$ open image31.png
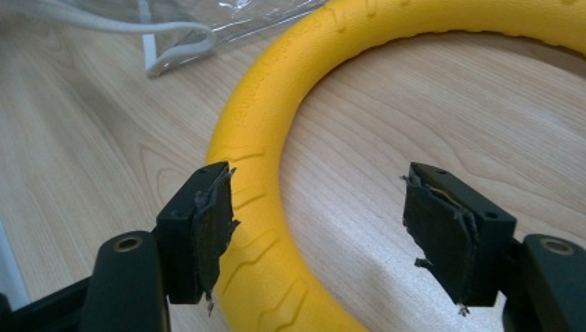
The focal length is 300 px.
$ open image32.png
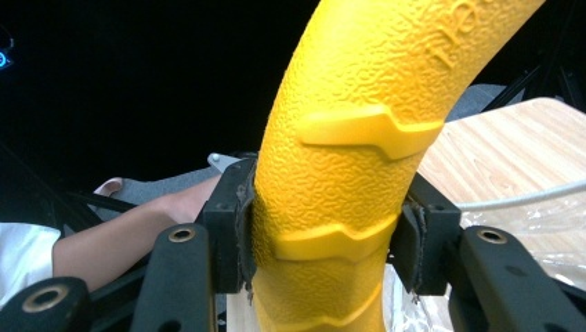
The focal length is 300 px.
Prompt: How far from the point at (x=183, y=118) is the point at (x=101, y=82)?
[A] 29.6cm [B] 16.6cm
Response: [A]

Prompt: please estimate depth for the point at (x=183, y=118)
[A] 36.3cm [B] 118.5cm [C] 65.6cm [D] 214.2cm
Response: [B]

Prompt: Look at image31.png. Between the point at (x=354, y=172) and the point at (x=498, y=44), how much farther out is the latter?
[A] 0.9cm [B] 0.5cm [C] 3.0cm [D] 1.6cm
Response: [C]

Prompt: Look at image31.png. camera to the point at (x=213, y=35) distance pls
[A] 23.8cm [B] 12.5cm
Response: [A]

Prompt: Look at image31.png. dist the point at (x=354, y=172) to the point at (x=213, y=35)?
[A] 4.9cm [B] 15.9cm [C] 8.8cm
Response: [B]

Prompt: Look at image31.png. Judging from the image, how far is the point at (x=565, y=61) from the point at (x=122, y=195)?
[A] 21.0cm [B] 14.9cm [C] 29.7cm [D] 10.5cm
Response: [C]

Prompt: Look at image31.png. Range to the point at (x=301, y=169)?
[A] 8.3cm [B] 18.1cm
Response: [B]

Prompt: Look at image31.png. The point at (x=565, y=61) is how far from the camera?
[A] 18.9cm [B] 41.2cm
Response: [A]

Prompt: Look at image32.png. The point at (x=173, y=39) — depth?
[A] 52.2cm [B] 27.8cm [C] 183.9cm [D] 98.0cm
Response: [D]

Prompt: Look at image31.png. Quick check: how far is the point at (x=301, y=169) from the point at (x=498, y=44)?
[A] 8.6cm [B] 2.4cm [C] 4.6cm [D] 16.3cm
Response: [D]

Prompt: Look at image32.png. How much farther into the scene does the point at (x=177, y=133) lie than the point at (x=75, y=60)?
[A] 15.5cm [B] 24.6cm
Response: [B]

